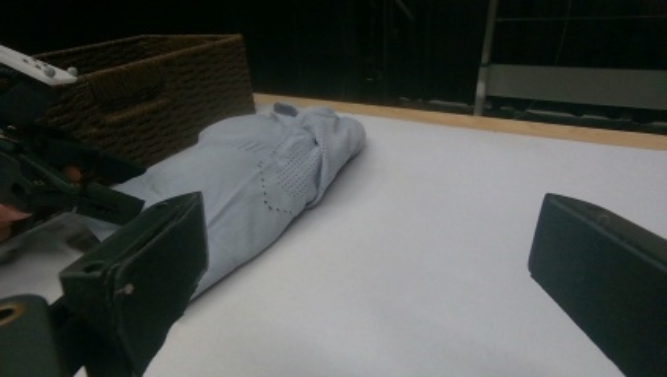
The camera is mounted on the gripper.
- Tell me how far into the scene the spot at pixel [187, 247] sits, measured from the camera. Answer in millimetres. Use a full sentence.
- The camera depth at the spot at pixel [187, 247] is 76 mm.
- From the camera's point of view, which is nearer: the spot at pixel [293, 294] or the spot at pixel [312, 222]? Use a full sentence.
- Out of the spot at pixel [293, 294] and the spot at pixel [312, 222], closest to the camera is the spot at pixel [293, 294].
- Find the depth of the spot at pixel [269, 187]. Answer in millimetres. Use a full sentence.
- The distance from the camera to the spot at pixel [269, 187] is 288 mm.
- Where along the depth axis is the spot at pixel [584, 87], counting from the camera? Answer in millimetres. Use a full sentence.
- Along the camera's viewing axis, the spot at pixel [584, 87] is 1484 mm out.
